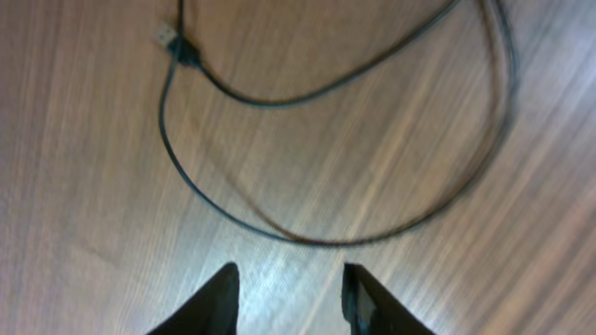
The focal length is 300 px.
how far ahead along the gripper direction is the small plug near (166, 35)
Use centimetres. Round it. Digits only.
16
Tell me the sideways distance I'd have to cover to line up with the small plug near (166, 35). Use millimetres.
left 91
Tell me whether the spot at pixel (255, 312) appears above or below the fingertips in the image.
below
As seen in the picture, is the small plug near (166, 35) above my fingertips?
yes
